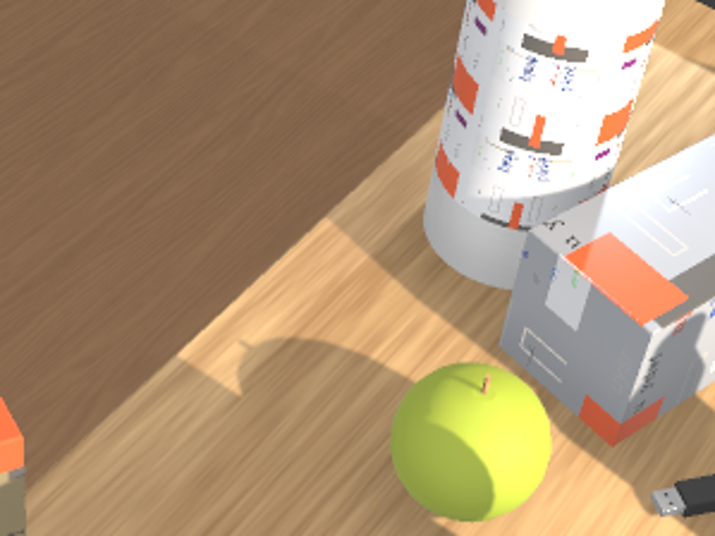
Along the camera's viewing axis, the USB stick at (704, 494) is 0.762 meters out.
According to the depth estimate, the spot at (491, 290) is 0.856 meters from the camera.
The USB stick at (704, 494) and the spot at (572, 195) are 0.159 meters apart.
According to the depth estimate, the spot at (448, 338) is 0.828 meters from the camera.
